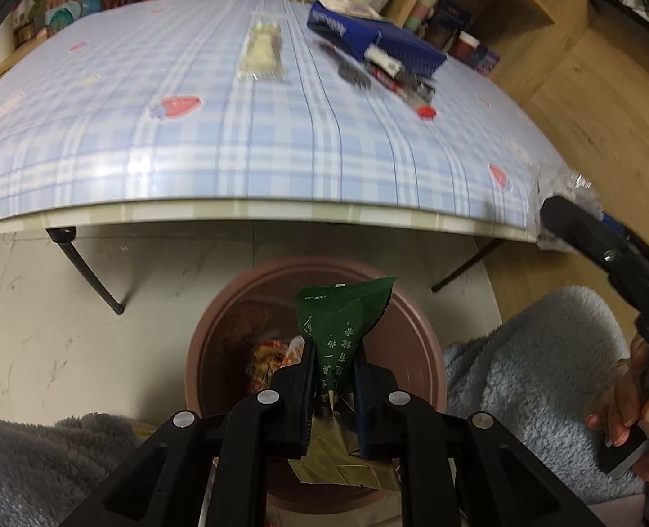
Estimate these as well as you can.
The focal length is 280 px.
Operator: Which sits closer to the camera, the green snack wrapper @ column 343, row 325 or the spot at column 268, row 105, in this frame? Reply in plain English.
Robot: That would be the green snack wrapper @ column 343, row 325.
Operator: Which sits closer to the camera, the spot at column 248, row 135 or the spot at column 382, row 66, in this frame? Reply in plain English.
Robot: That would be the spot at column 248, row 135.
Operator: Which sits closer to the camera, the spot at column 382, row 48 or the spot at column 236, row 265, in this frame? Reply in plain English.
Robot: That would be the spot at column 382, row 48.
